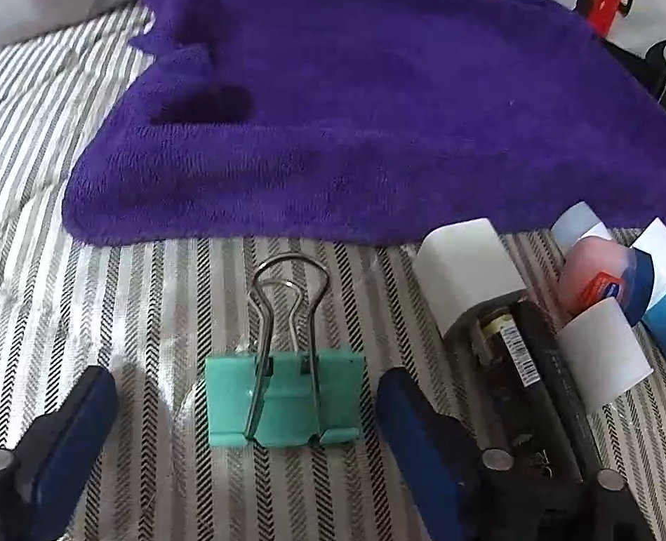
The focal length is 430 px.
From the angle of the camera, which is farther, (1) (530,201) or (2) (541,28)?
(2) (541,28)

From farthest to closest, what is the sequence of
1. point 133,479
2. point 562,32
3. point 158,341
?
point 562,32 → point 158,341 → point 133,479

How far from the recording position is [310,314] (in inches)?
5.27

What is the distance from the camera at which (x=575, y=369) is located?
12.6 cm

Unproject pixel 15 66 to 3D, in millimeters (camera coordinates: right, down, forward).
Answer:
(-200, -136, 201)

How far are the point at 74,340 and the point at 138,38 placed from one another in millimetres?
134

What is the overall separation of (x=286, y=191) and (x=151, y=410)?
0.080m

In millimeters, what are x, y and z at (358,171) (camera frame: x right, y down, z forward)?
(9, -31, 136)

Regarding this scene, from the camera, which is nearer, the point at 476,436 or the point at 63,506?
the point at 63,506

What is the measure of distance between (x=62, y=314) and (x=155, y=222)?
0.045 metres

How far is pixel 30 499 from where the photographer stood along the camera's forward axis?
5.4cm

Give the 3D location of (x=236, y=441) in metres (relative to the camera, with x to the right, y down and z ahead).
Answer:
(-0.024, 0.045, 0.104)

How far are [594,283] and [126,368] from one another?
0.160 m

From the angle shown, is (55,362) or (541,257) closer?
(55,362)

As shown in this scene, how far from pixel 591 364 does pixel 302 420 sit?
0.311 feet

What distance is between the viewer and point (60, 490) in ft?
0.207

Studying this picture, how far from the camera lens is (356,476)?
109 millimetres

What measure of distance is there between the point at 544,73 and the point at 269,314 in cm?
28.5

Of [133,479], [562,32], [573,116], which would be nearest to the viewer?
[133,479]

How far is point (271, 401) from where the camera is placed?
107 mm

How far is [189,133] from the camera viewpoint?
0.398 feet

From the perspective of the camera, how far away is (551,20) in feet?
0.942

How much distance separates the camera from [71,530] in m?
0.084
